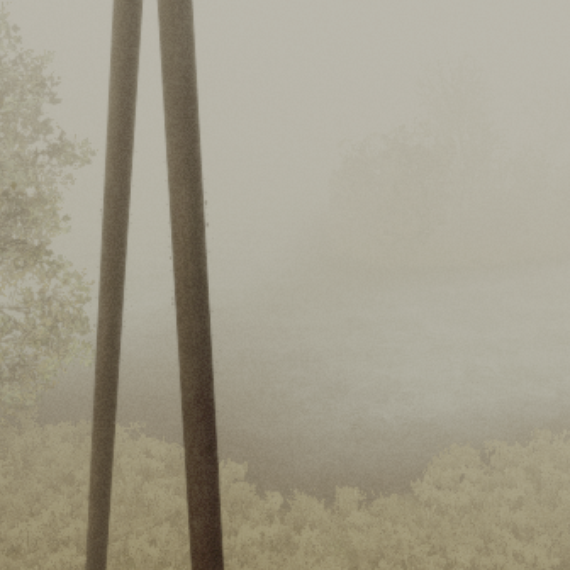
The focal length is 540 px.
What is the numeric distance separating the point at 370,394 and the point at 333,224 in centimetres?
2214

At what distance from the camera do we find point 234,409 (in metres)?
15.2

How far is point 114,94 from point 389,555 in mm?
9466

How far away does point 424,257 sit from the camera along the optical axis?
2844 cm

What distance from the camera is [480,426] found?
1518 cm

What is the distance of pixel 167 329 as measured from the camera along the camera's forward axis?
2006cm

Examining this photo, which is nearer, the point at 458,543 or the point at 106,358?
the point at 106,358

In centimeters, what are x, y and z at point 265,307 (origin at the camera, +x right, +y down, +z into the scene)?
(-91, 86, 2252)

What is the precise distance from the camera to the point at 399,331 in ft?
68.6

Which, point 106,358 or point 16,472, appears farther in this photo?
point 16,472

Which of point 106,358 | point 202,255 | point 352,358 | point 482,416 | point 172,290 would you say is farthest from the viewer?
point 172,290

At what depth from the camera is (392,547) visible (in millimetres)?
10818

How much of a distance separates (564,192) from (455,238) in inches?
365

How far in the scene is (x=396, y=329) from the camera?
21.0 m

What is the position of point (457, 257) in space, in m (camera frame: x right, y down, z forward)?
(8.84, -1.62, 29.59)

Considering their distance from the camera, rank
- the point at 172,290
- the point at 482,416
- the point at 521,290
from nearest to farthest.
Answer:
1. the point at 482,416
2. the point at 172,290
3. the point at 521,290

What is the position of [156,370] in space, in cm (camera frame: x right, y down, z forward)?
(-410, 264, 1708)

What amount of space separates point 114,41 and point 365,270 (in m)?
24.3

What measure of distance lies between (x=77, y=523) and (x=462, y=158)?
101 ft

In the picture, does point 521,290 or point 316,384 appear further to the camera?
point 521,290

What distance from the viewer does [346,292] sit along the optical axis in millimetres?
24581

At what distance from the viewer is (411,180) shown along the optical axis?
97.5 ft

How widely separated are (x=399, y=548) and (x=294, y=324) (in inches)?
435
